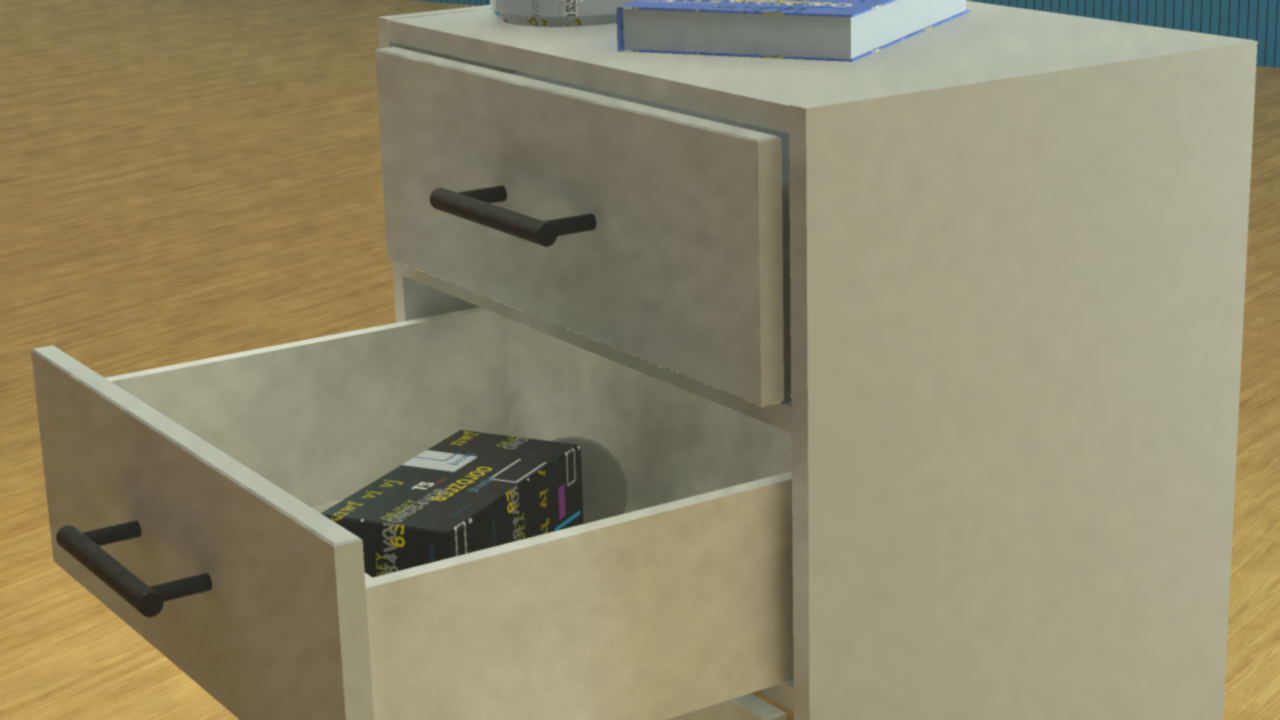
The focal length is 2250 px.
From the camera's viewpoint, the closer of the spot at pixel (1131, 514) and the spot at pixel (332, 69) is the spot at pixel (1131, 514).
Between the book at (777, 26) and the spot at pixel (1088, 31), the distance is 16cm.
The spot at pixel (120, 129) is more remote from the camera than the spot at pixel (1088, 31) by 280cm.
